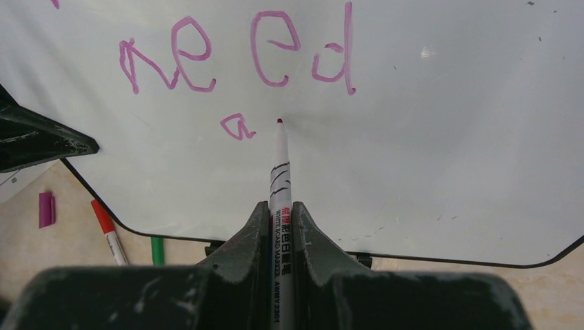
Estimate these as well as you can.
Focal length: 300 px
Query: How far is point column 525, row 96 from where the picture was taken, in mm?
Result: Around 144 mm
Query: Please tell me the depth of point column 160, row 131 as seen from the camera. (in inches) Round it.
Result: Around 8 in
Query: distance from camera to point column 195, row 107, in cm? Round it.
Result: Around 18 cm
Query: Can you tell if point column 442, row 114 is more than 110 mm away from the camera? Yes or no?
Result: Yes
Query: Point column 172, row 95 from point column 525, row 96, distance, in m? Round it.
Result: Around 0.19 m
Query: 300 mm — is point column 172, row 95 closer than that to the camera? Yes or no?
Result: Yes
